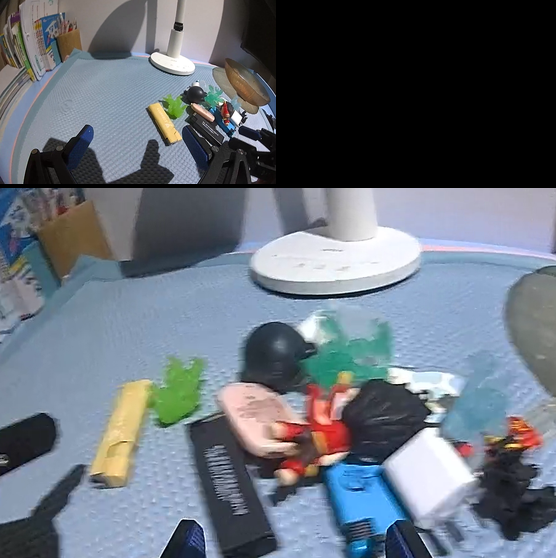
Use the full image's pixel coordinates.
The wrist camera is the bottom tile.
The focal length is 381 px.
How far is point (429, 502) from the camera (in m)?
0.13
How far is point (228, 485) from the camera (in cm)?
16.1
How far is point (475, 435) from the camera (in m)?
0.14
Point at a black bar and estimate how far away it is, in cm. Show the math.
Pixel: (233, 490)
Endpoints: (203, 498), (251, 480)
Apparent size = √((251 − 203)² + (498 − 480)²) = 51 px
Real size ≈ 2.3 cm
Distance = focal length × real size ÷ apparent size = 381 × 2.3 ÷ 51 = 17.2 cm
